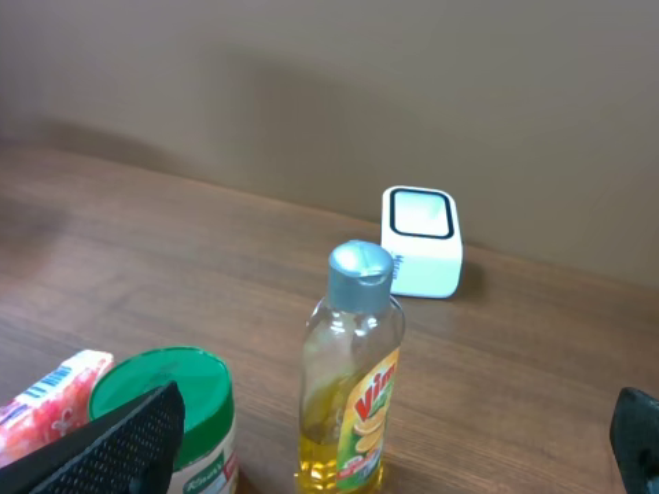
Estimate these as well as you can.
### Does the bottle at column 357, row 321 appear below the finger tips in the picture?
no

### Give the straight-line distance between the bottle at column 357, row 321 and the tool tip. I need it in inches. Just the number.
4.6

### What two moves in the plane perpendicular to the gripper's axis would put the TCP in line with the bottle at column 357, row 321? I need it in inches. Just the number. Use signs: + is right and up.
(-0.8, -1.9)

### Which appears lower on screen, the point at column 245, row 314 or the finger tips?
the finger tips

